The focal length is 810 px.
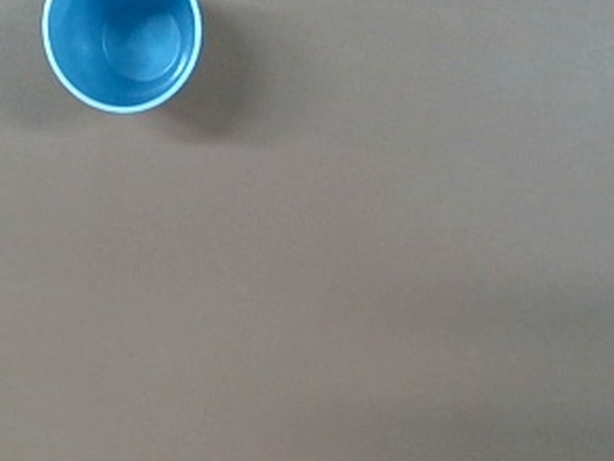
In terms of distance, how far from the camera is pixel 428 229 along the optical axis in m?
0.539

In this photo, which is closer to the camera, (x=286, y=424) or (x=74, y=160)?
(x=74, y=160)

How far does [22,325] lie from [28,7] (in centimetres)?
20.4

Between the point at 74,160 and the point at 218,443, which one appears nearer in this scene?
the point at 74,160

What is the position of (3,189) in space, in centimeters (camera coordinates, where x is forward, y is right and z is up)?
(51.0, -19.7, 2.7)

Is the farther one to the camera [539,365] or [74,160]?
[539,365]

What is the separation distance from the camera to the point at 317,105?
521 millimetres

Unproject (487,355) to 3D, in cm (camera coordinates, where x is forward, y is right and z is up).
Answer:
(55.5, 11.8, -8.4)

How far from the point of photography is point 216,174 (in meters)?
0.523

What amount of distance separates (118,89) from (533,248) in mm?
282

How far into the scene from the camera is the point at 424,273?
0.543m

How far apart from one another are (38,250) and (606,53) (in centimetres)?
37.5

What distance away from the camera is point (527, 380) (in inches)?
22.02

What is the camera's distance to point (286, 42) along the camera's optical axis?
51.3cm

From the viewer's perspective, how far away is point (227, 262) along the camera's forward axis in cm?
53.2

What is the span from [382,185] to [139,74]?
0.550 feet

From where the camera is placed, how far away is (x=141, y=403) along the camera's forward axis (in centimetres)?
54.0

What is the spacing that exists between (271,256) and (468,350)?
0.480ft

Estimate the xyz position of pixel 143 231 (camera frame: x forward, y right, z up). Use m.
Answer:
(0.523, -0.107, -0.001)

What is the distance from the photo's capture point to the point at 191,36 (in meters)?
0.452

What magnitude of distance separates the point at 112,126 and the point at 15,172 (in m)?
0.070
